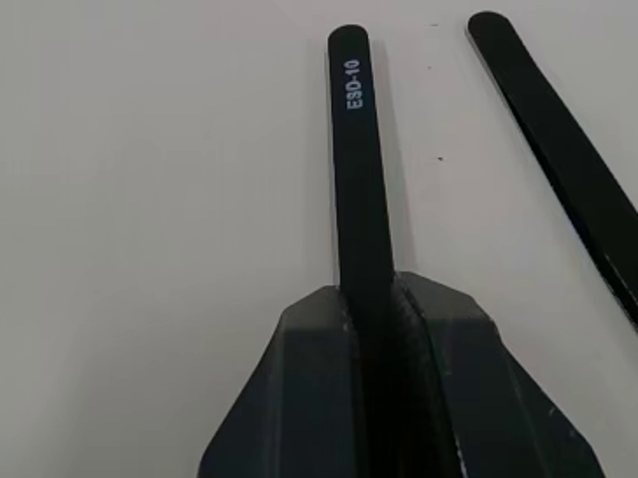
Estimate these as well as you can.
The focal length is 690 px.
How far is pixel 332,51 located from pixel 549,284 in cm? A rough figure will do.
6
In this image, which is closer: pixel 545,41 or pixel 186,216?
pixel 186,216
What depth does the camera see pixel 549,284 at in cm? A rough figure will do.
10
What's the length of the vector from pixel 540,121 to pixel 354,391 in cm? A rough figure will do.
7
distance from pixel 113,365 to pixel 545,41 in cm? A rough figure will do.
10
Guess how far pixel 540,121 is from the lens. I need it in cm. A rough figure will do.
12
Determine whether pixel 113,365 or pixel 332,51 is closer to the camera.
pixel 113,365
